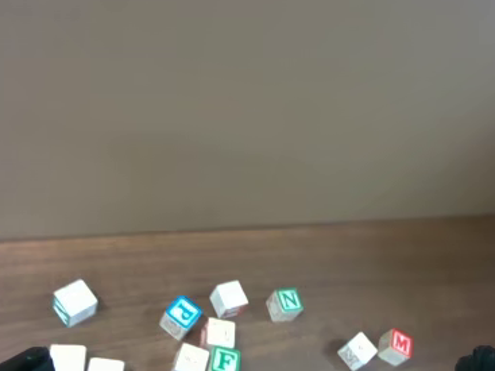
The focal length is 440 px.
How wide should I open the fingers to get around the pale cube located at (76, 302)?
=> around 41 mm
